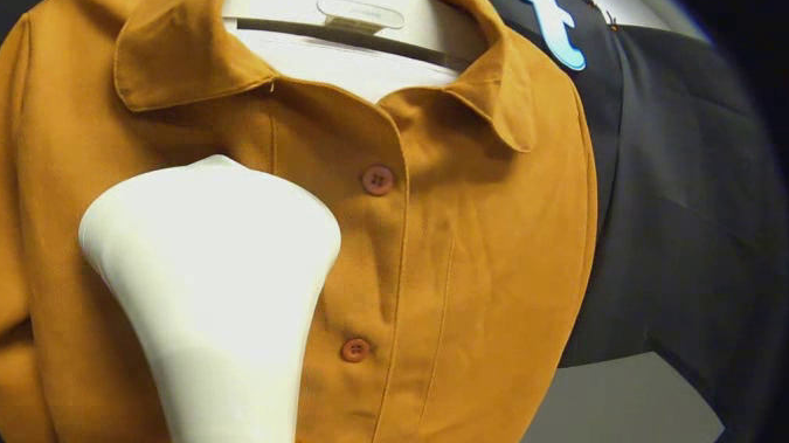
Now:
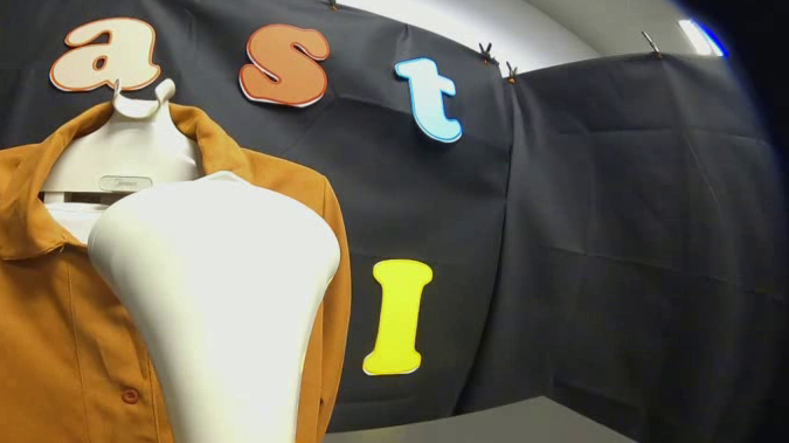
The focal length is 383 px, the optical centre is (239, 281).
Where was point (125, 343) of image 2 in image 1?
[375, 269]
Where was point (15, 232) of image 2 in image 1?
[170, 60]
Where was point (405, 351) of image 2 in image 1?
hidden
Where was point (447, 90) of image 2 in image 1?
[567, 22]
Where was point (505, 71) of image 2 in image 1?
[607, 19]
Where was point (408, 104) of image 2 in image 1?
[536, 26]
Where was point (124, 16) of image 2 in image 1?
out of view
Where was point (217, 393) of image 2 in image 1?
moved
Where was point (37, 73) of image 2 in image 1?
out of view
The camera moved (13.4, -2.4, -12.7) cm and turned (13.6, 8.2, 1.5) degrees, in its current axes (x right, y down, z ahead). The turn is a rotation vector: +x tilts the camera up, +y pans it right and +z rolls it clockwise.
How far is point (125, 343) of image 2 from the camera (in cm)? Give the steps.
Same point in image 1: (375, 269)
Lens distortion: too large to triangulate
Estimated depth ≈ 30.5 cm
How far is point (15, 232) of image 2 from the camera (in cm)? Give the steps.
Same point in image 1: (170, 60)
Lens distortion: too large to triangulate
Estimated depth ≈ 27.7 cm
